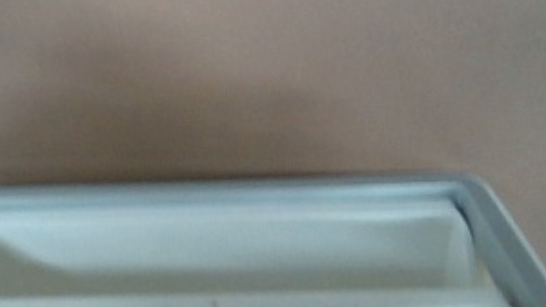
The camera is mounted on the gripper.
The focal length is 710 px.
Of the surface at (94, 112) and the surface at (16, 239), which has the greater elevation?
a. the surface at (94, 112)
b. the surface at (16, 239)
b.
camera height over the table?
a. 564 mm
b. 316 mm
b.
